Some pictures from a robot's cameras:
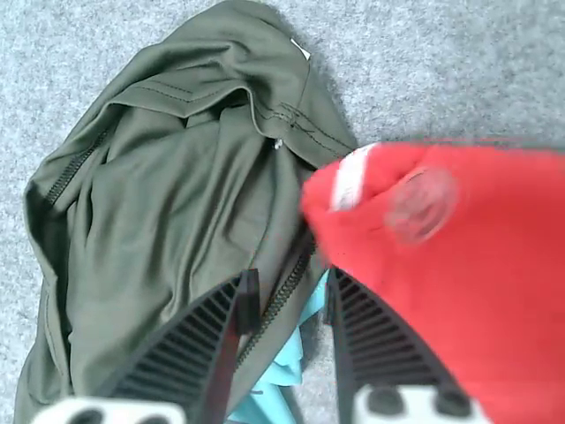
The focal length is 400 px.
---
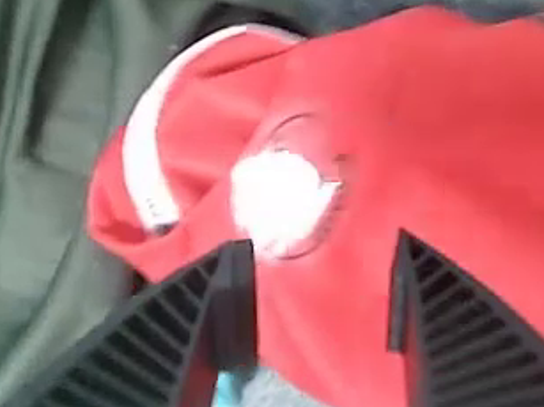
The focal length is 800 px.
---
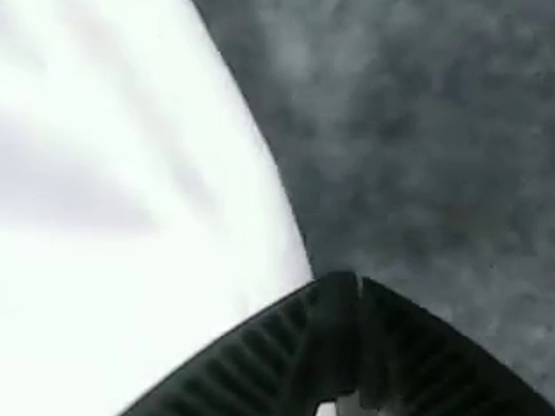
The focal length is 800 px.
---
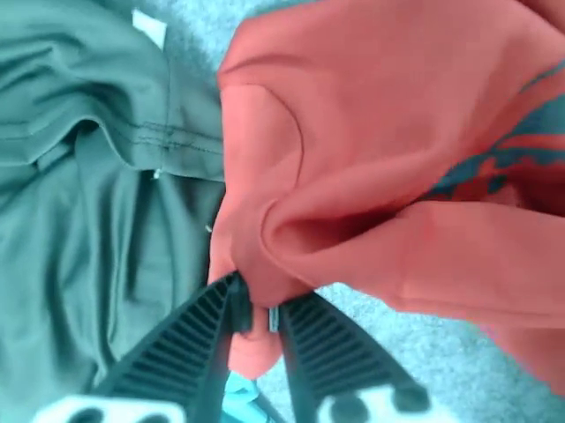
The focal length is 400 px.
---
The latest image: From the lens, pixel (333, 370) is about three inches away.
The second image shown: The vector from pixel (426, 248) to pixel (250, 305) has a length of one inch.
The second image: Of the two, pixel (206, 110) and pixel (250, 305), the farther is pixel (206, 110).
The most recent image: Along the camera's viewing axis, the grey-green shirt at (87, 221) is six inches out.
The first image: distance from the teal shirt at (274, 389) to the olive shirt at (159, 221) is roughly four inches
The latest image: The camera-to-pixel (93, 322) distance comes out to seven inches.
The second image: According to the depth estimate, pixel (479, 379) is four inches from the camera.
